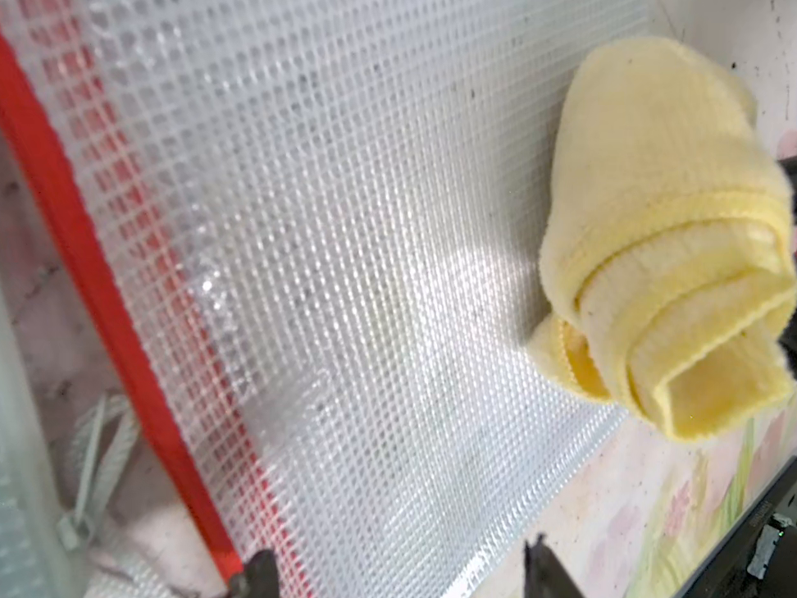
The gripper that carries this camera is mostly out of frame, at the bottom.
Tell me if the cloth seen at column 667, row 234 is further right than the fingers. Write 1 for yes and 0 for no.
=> 1
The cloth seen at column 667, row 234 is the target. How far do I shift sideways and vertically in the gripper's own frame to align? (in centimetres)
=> 5.2cm to the right / 4.5cm up
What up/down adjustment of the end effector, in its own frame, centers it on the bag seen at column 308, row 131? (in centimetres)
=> 6.3cm up
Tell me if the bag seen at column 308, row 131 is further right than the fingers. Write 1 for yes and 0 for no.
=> 0
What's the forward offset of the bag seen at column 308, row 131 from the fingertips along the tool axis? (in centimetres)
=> 4.0cm
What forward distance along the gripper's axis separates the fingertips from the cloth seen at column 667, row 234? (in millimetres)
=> 37mm
